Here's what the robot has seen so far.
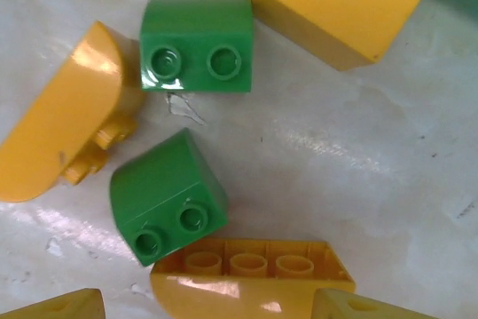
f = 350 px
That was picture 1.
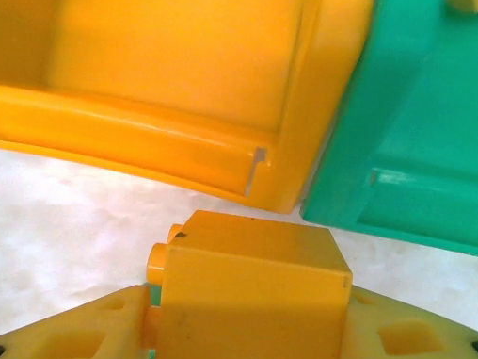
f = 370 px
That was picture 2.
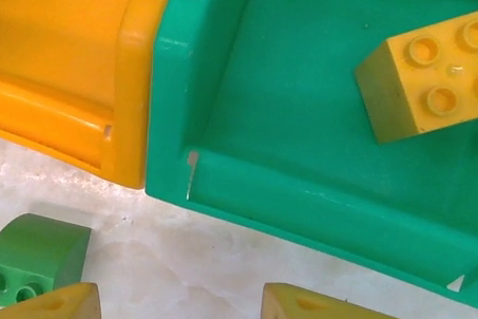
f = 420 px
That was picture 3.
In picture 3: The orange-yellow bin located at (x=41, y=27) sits 14.7 centimetres from the gripper's fingertips.
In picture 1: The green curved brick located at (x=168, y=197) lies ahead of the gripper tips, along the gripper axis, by 2.3 centimetres.
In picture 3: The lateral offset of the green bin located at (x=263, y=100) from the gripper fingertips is 3.5 centimetres right.
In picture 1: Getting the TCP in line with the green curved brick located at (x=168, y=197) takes 1.2 centimetres left and 2.0 centimetres up.
